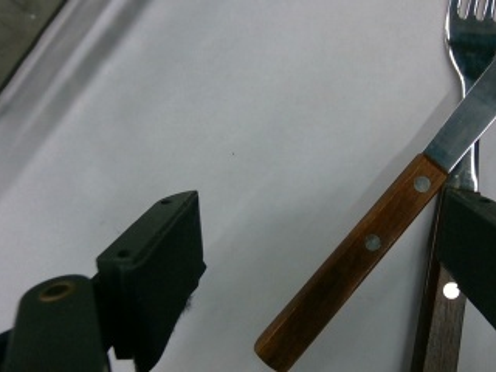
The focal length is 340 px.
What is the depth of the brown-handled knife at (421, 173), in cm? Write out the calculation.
Physical size ≈ 1.4 cm
Opposite edges: (409, 164), (438, 188)
Apparent size = √((438 - 409)² + (188 - 164)²) = 38 px
Depth = focal length · physical size / apparent size = 340 · 1.4 / 38 = 12.5 cm
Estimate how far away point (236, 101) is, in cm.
13.3
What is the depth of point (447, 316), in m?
0.127
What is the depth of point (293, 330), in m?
0.127
